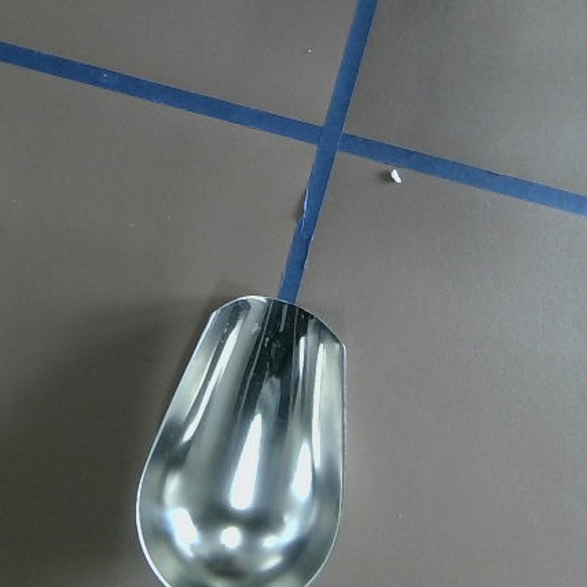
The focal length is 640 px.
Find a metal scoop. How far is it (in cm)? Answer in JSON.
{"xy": [239, 491], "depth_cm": 31.7}
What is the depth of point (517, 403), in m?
0.344
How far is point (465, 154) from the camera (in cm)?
34.0
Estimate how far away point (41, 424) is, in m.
0.341
